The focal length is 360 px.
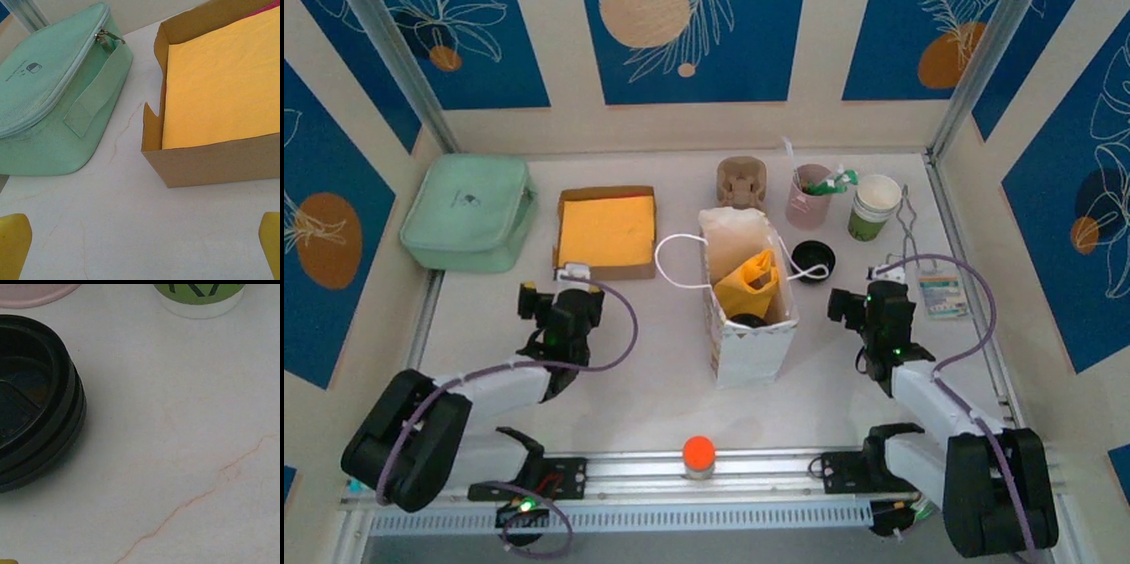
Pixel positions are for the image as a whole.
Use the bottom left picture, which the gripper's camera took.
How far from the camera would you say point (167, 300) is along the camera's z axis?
0.24m

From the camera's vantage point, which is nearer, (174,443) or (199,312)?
(174,443)

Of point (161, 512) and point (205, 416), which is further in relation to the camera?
point (205, 416)

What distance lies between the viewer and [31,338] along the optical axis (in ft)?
0.63

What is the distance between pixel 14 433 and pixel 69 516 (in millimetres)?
48

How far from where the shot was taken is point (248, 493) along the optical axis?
16.8 cm

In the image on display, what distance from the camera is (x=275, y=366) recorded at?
20.7cm

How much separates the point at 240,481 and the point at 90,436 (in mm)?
85

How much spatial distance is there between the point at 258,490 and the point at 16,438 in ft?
0.37

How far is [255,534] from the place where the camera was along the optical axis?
15.8 centimetres

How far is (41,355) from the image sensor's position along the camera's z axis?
195 mm

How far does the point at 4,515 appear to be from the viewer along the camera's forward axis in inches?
7.32

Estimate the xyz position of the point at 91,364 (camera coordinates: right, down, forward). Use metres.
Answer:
(-0.029, -0.036, 0.231)

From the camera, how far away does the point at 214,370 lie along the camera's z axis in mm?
213

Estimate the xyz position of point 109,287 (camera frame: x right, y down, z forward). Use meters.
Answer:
(-0.021, -0.098, 0.269)

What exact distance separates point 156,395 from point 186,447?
3.9cm

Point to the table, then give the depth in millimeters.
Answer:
(224,508), 167 millimeters

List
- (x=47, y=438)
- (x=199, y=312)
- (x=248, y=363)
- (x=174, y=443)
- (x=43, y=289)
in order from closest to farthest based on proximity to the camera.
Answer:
1. (x=47, y=438)
2. (x=174, y=443)
3. (x=248, y=363)
4. (x=199, y=312)
5. (x=43, y=289)
